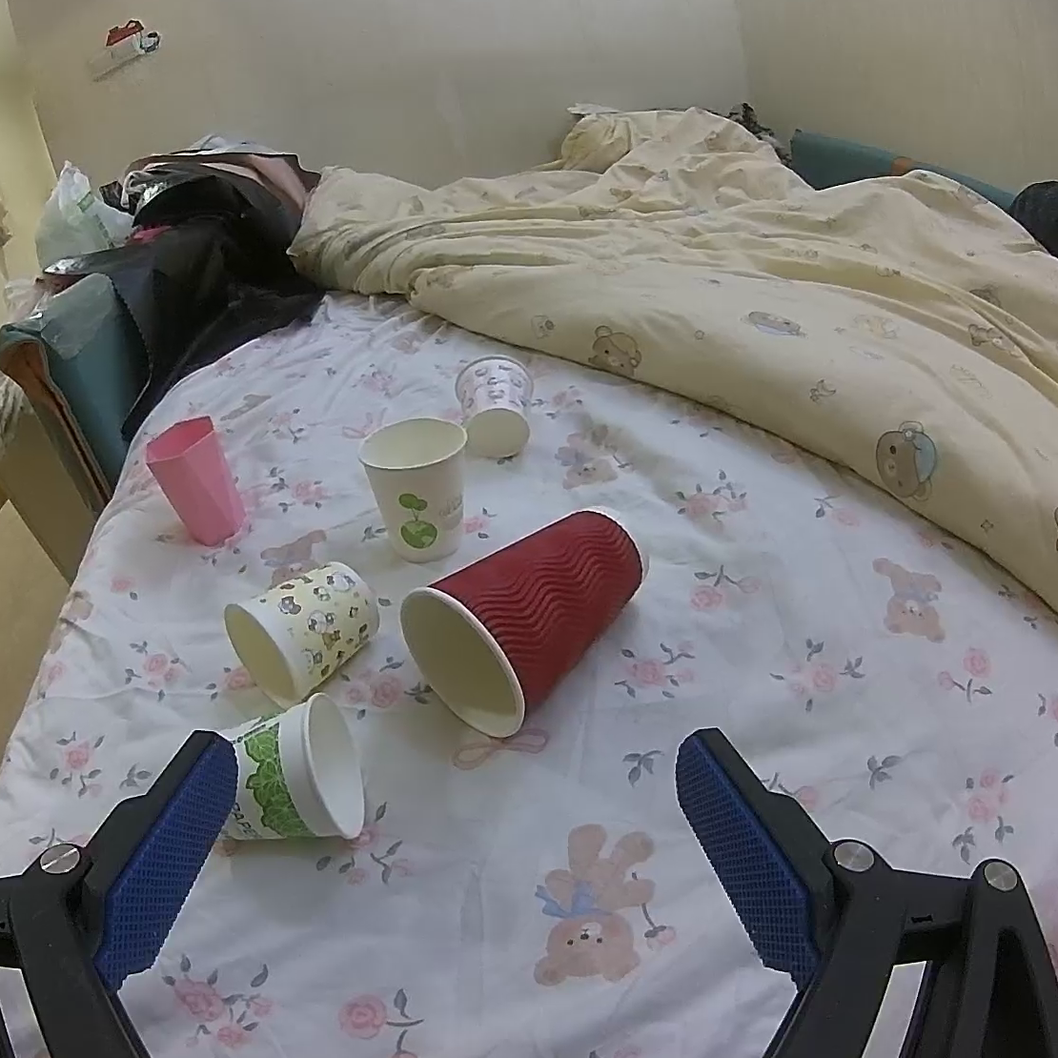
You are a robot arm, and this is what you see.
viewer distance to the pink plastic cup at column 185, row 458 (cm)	40.5
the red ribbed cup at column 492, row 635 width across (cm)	7.1
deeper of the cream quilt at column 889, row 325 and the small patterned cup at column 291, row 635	cream quilt
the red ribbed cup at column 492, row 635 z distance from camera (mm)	252
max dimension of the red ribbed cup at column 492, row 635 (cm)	13.3
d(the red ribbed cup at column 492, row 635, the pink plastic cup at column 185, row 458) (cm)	29.1
